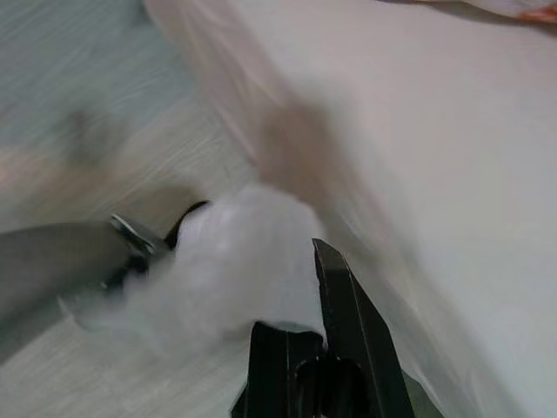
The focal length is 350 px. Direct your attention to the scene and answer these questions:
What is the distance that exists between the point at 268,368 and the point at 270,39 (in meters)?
0.229

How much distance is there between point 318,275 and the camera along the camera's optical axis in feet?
0.263

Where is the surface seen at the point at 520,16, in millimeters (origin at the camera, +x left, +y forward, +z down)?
(-145, 216, -112)

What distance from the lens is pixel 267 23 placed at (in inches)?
9.55

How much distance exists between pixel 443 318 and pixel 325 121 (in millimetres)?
151

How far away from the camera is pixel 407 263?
0.232 m

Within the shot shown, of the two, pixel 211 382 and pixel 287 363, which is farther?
pixel 211 382

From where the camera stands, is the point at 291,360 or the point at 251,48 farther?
the point at 251,48

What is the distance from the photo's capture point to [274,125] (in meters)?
0.266

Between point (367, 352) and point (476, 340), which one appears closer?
point (367, 352)

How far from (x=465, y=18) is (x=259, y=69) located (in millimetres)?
136

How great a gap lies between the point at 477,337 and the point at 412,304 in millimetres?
42

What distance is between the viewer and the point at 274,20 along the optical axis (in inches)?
9.49

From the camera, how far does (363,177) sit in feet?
0.753

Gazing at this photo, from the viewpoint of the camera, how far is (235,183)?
683mm

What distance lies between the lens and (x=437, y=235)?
0.725 feet

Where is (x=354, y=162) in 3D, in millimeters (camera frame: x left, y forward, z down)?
(-48, 230, -26)

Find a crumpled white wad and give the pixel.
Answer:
(231, 270)
